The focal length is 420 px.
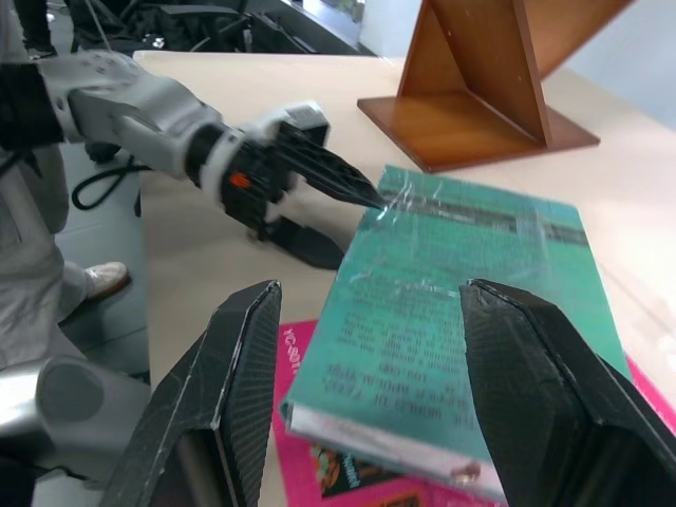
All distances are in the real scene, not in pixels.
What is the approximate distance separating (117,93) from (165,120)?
0.123 feet

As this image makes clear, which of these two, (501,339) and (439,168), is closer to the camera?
(501,339)

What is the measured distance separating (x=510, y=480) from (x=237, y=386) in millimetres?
50

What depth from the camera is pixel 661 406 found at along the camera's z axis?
0.263 m

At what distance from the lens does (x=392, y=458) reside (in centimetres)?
18.5

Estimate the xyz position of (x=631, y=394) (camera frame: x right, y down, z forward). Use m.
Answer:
(0.044, 0.021, 0.060)

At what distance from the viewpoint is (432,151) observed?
1.511 ft

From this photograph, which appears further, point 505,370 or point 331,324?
point 331,324

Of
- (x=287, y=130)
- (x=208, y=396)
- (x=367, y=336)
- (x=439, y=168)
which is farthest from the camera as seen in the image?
(x=439, y=168)

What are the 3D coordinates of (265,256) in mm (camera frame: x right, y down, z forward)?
(-51, 2, 320)

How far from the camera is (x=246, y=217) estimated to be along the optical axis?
0.970 ft

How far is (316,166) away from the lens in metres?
0.274

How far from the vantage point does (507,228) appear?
28.1 centimetres

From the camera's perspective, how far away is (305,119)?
30.6 cm

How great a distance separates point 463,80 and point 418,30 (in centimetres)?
11.5

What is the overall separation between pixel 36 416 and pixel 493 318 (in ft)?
1.161

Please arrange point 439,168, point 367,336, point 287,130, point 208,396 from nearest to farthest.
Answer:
point 208,396
point 367,336
point 287,130
point 439,168

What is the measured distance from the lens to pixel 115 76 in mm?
287

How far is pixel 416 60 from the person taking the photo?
52.3 centimetres

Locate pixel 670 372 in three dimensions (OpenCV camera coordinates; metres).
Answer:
(0.234, 0.083, 0.286)

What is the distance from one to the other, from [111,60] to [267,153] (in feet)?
0.442

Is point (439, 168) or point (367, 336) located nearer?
point (367, 336)

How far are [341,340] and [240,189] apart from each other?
13.6 centimetres
